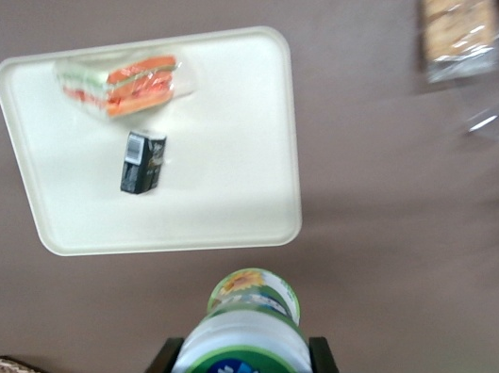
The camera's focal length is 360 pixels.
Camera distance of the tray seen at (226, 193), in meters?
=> The depth is 0.484m.
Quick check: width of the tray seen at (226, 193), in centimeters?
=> Close to 27.1cm.
